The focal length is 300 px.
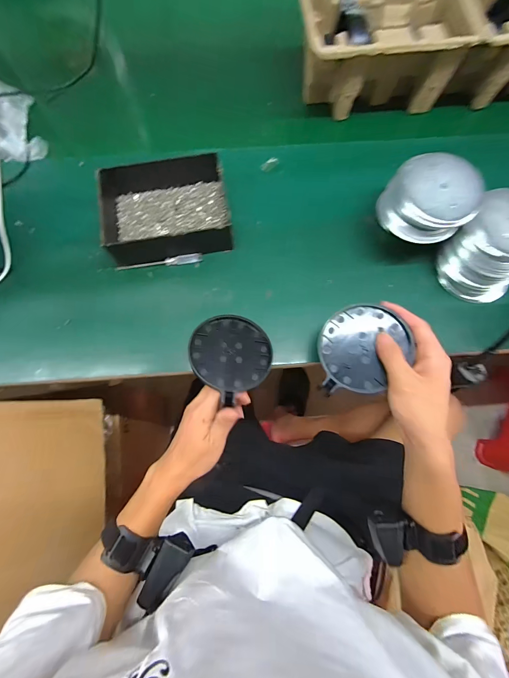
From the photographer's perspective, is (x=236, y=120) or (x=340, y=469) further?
(x=236, y=120)

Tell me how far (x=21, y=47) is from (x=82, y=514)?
105.3 centimetres

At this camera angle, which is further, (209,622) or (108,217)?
(108,217)

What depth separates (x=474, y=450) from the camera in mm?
1041

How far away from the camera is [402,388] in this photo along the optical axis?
0.302 meters

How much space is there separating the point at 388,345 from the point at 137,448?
64.6 cm

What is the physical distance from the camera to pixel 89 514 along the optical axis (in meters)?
0.405

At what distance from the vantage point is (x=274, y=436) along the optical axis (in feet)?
2.819

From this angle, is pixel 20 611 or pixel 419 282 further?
pixel 419 282

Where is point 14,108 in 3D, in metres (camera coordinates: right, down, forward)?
(-0.349, -0.336, 0.430)

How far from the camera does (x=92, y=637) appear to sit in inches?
10.62

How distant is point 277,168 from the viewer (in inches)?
17.18

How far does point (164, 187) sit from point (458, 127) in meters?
0.519

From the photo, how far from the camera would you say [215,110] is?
26.82 inches

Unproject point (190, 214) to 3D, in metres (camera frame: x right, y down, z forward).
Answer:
(-0.092, -0.180, 0.424)

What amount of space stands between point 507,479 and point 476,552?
42.9 cm

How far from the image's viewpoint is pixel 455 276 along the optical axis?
15.43 inches

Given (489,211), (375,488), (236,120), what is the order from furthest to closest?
(236,120) → (375,488) → (489,211)

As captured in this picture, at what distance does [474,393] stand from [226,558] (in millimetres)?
1100

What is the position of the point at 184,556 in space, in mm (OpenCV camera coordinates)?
(-76, 235, 325)

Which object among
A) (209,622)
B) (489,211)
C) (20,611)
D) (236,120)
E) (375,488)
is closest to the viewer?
(209,622)

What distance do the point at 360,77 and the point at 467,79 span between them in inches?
6.75

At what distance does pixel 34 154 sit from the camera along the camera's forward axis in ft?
1.479
